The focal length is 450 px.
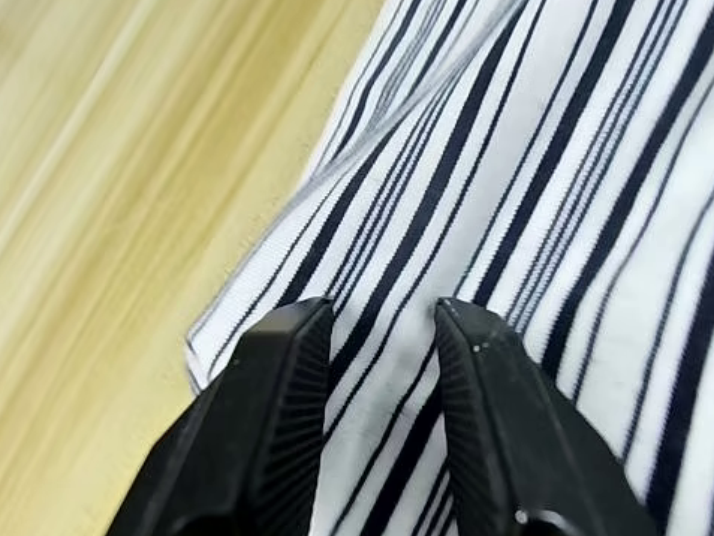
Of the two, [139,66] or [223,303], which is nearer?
[223,303]

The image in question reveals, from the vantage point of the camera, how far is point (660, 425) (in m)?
0.071

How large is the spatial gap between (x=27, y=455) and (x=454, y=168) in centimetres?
17.8

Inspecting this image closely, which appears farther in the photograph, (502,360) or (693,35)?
(693,35)

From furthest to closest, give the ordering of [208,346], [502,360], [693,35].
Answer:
[208,346]
[693,35]
[502,360]

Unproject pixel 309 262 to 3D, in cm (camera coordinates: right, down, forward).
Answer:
(-1.3, -0.1, 12.6)

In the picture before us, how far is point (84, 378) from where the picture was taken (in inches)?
6.60

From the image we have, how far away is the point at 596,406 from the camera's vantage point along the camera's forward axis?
77 mm

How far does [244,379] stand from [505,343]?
0.040 meters

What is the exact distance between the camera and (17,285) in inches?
8.61

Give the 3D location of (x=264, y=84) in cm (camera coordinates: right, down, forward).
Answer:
(-3.4, -6.7, 17.4)

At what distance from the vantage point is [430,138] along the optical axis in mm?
120

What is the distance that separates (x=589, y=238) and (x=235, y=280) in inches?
3.88

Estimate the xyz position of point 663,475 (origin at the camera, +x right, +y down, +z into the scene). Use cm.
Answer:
(5.0, 3.4, 6.8)

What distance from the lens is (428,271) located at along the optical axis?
0.107 m

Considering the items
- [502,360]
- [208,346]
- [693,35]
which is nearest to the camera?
[502,360]

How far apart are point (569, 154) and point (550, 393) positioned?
0.061 m

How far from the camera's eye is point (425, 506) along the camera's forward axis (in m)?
0.086

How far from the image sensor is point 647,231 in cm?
8.4

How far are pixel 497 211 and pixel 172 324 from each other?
109 mm

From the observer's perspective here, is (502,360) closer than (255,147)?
Yes

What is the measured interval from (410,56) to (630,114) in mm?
67

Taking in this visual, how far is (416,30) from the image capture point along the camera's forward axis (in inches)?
5.52
